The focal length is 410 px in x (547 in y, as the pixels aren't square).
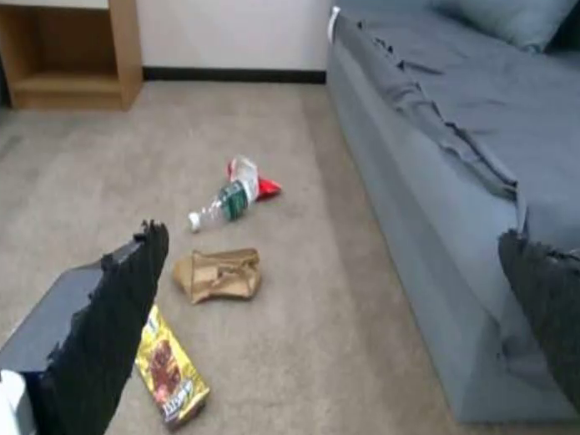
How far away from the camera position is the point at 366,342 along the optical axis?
2.492ft

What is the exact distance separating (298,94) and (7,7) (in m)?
1.08

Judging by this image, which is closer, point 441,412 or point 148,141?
point 441,412

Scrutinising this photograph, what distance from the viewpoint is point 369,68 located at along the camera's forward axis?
1.05 metres

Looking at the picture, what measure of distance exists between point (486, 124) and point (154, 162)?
95.4 centimetres

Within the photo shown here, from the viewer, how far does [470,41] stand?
1.13 m

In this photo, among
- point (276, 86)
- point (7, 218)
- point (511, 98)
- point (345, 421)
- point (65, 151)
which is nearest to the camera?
point (345, 421)

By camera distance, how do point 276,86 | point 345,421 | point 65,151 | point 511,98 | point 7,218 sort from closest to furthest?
point 345,421
point 511,98
point 7,218
point 65,151
point 276,86

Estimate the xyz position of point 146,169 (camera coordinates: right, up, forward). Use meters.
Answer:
(-0.428, 0.107, 1.227)

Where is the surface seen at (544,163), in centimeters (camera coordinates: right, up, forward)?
(36.0, 5.7, 56.2)

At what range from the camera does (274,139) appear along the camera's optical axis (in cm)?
142.4

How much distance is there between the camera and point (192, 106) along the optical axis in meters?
1.62

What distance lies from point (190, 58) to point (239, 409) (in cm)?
144.8

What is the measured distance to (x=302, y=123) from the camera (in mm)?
1551

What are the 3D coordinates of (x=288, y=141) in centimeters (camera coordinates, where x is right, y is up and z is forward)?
(-0.5, 19.6, 141.7)

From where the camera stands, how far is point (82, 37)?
5.593 feet

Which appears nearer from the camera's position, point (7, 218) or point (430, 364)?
point (430, 364)

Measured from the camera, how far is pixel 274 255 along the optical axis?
3.091ft

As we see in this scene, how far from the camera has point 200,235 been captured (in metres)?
0.99

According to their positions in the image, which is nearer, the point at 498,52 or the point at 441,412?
the point at 441,412

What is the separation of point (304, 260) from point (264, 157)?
45.8cm

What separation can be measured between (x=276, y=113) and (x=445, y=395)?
44.18 inches

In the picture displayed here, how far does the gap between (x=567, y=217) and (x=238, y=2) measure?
156.9 centimetres
